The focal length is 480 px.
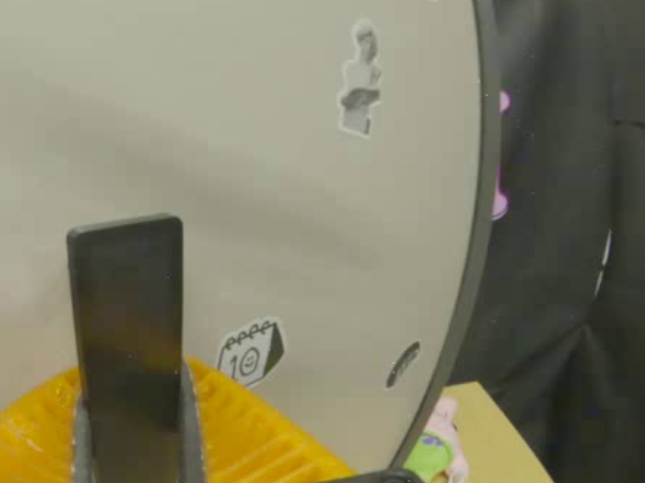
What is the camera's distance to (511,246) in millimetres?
1054

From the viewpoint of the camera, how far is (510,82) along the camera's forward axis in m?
0.929

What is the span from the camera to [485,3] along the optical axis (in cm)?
33.0

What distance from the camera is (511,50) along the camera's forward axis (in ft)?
2.985

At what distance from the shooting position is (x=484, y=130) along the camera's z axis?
35.7cm

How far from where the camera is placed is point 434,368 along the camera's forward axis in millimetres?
429

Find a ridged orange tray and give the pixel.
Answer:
[21, 438]

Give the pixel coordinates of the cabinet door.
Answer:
[204, 133]

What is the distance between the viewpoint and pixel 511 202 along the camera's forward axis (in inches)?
40.05
